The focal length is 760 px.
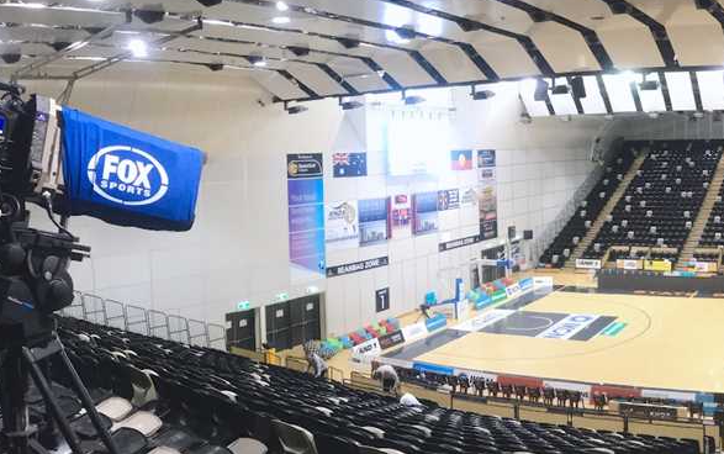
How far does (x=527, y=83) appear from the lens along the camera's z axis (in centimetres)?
3209

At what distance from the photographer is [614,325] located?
967 inches

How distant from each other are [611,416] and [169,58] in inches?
468

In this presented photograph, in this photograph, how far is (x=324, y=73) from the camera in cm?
1909

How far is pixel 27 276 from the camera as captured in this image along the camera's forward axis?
274 centimetres

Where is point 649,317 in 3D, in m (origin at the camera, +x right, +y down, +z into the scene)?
(9.70, 3.06, 25.38)

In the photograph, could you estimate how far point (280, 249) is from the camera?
23623 millimetres

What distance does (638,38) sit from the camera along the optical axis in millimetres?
13067

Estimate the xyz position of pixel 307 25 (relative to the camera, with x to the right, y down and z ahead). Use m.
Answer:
(-0.93, -3.48, 13.10)

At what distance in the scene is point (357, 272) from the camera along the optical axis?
26352 millimetres

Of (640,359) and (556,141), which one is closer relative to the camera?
(640,359)

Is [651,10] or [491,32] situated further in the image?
[491,32]

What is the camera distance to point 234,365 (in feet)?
48.0

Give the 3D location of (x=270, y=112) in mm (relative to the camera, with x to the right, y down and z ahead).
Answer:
(-2741, -3436, 22958)

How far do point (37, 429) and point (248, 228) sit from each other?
1988 centimetres

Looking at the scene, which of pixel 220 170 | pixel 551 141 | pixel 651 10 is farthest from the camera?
pixel 551 141

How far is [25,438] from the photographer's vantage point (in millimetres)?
2879

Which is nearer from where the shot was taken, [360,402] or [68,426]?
[68,426]

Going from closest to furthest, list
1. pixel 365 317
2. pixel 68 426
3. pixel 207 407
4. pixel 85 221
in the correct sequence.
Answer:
pixel 68 426 < pixel 207 407 < pixel 85 221 < pixel 365 317

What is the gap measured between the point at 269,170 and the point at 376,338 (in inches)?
238

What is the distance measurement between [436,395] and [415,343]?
7.11 meters

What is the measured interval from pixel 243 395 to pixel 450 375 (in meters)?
10.8

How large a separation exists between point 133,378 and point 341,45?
8801 millimetres
